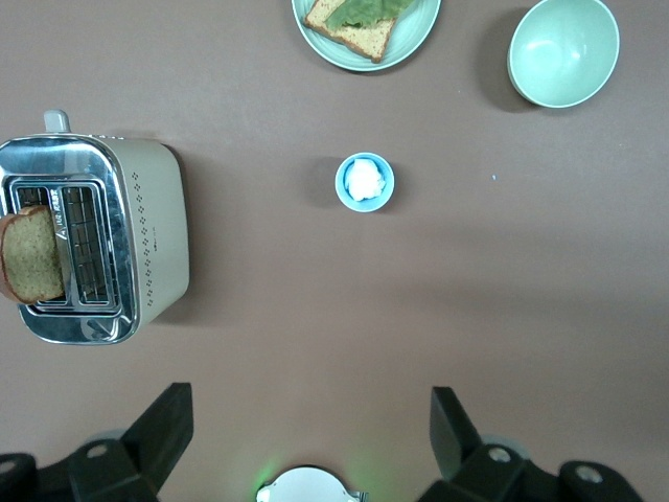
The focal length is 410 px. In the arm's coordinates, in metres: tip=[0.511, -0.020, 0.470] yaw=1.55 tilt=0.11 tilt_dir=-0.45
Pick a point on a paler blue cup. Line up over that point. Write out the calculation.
Paler blue cup: pixel (368, 204)
Spot straight below the gripper: (345, 237)
Error right in the image ≈ 0.035 m
Error up in the image ≈ 0.055 m
Image right, in the arm's axes = (cos(yaw), sin(yaw)) = (cos(1.55), sin(1.55)) = (0.021, 1.000)
Image up, in the arm's axes = (-sin(yaw), cos(yaw)) = (-1.000, 0.021)
Move = error right · image right + error up · image up = 0.035 · (0.021, 1.000) + 0.055 · (-1.000, 0.021) = (-0.054, 0.036) m
New position = tip + move = (0.511, -0.020) + (-0.054, 0.036) = (0.457, 0.016) m
Distance to move = √((-0.054)² + 0.036²) = 0.065 m
Already lined up (within 0.02 m)? 0.065 ≥ 0.02, so no
